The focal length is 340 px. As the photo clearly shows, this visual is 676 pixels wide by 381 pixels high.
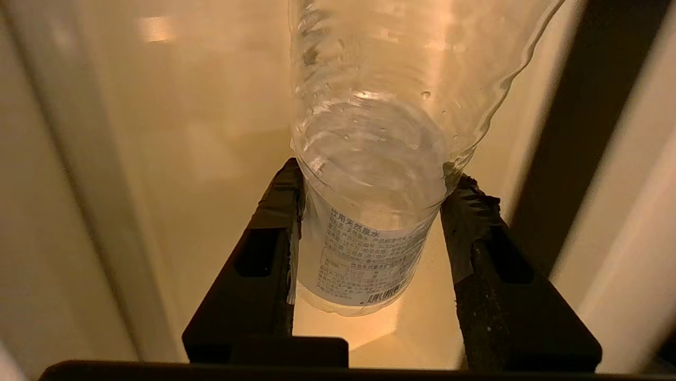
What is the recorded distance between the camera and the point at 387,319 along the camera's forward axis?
322 mm

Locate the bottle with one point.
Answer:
[370,158]

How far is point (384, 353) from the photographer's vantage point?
0.320 m
